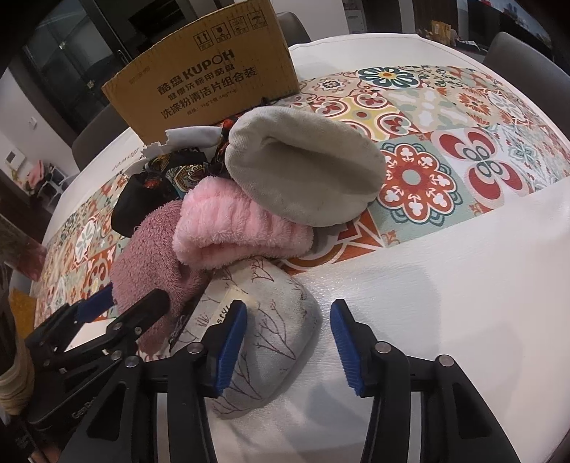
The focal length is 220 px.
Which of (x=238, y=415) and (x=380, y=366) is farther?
(x=238, y=415)

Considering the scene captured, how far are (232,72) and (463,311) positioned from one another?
1.034ft

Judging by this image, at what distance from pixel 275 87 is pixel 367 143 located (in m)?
0.207

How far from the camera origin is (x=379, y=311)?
114 mm

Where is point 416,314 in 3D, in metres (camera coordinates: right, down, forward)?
(0.076, 0.047, 0.106)

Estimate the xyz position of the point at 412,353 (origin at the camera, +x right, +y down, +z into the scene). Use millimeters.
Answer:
(71, 67, 96)

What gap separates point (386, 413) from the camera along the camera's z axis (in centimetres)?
4.1

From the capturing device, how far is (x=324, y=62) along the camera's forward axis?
0.314 metres

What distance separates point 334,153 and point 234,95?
21.5 centimetres

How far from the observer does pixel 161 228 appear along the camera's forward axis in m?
0.139

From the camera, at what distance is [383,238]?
135mm

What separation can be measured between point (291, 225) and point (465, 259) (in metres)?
0.116

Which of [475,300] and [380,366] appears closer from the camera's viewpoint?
[380,366]

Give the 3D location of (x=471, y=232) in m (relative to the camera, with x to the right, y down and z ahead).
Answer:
(0.130, -0.002, 0.116)

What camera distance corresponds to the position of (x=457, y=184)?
136 millimetres

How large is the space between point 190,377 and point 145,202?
0.167 m

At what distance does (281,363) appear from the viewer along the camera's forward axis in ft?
0.311

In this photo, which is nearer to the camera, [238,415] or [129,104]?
[238,415]

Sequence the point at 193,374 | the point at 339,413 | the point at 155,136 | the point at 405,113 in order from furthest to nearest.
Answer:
the point at 155,136 → the point at 405,113 → the point at 339,413 → the point at 193,374

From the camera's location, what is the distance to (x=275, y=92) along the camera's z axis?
0.251 meters

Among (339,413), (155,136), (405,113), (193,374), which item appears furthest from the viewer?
(155,136)

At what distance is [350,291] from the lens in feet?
0.410

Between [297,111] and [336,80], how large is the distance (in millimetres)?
251
